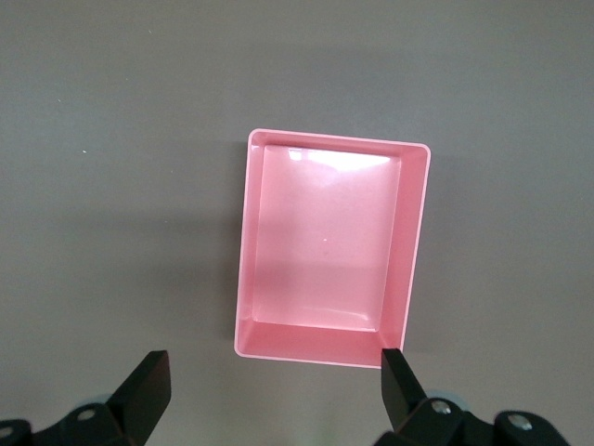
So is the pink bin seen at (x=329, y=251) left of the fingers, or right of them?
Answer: Hmm, right.
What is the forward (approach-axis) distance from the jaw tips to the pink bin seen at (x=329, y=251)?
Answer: Approximately 42.5cm.
